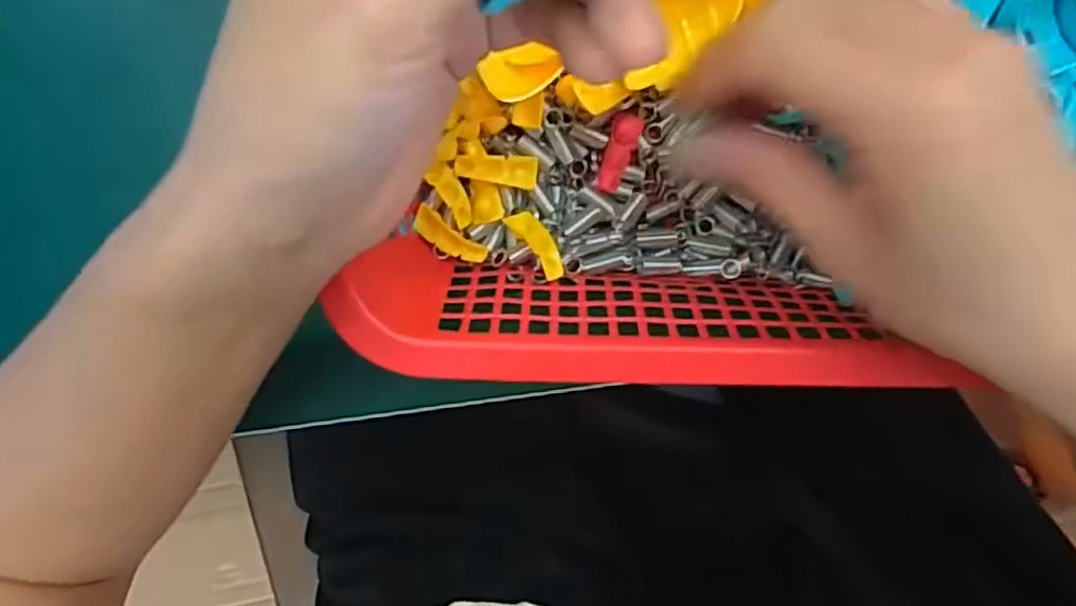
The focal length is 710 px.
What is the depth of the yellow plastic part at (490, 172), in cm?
25.9
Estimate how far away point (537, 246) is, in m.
0.256
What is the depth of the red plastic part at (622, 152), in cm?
26.7
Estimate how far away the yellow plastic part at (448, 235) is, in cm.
26.1
